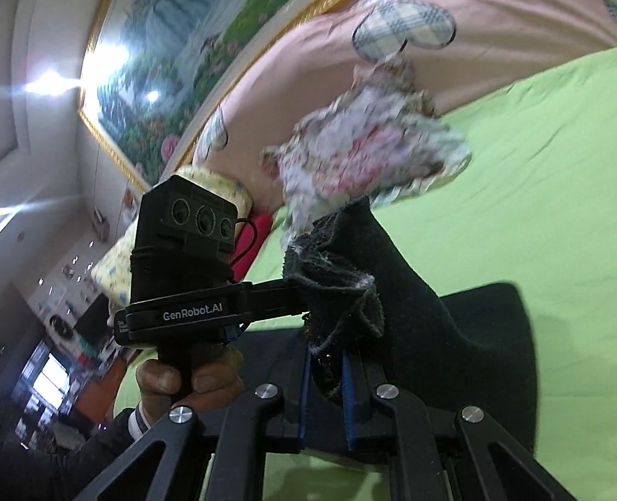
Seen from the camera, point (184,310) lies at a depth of 13.5 cm.
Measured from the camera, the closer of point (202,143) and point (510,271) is point (510,271).
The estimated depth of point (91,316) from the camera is 221.9 cm.
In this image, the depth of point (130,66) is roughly 98.2 cm.
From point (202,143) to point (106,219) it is 228.4 cm.
